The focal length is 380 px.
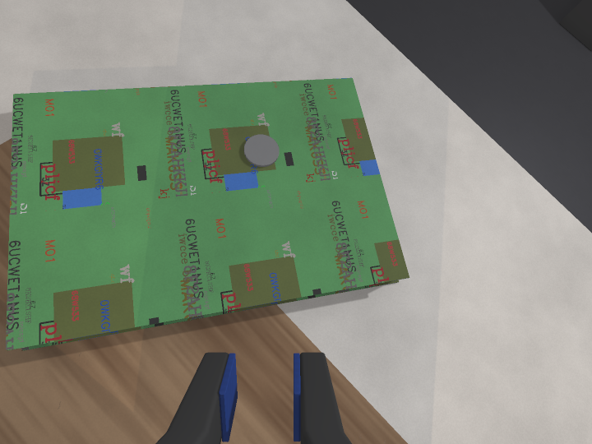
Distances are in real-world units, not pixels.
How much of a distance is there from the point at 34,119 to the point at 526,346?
0.30m

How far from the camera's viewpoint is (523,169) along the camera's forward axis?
26.2 cm

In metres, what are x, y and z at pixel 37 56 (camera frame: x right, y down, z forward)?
(-0.155, -0.099, 0.227)

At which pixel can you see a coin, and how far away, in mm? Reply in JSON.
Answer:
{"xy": [261, 150], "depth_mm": 213}

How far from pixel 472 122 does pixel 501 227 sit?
0.08m

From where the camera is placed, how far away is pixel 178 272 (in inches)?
7.30

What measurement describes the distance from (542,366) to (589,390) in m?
0.03

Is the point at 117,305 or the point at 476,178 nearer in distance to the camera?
the point at 117,305

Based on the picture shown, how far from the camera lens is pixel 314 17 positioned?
27.5 centimetres

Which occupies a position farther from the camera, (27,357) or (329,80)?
(329,80)

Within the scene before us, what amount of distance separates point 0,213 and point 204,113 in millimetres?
117

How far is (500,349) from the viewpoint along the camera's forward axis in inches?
8.54

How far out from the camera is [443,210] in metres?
0.24

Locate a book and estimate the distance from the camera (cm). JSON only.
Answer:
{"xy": [188, 206], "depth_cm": 19.7}

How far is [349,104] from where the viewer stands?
0.24 metres

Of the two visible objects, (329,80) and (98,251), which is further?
(329,80)

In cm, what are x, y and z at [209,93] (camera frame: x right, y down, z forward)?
(-5.1, -7.5, 22.1)

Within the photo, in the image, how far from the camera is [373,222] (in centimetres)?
21.3

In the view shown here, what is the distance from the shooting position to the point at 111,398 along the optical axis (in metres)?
0.18
